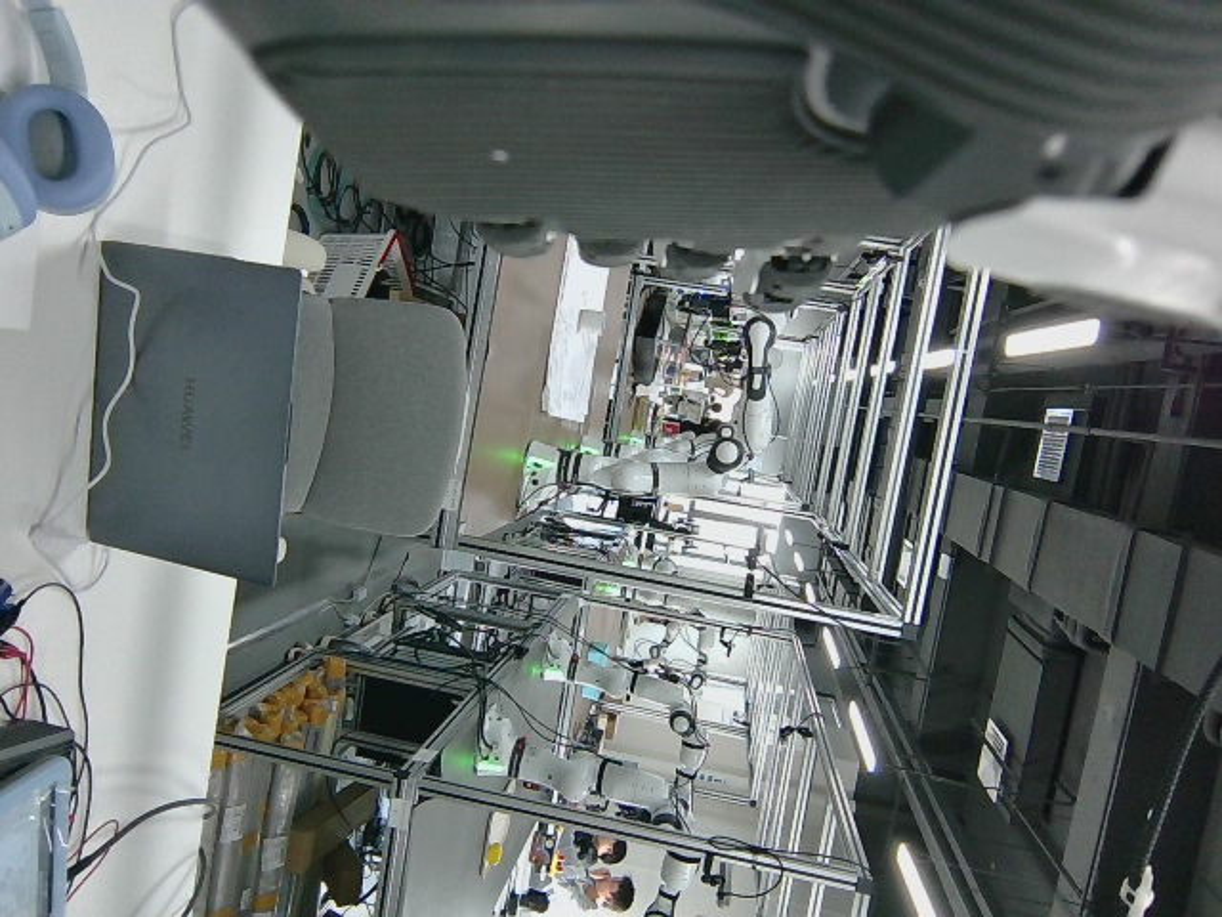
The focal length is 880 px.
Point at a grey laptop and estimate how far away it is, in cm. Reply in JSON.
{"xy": [188, 495], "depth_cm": 88.5}
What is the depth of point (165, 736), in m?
1.03
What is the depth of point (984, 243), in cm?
11.0
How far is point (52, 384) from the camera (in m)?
0.84
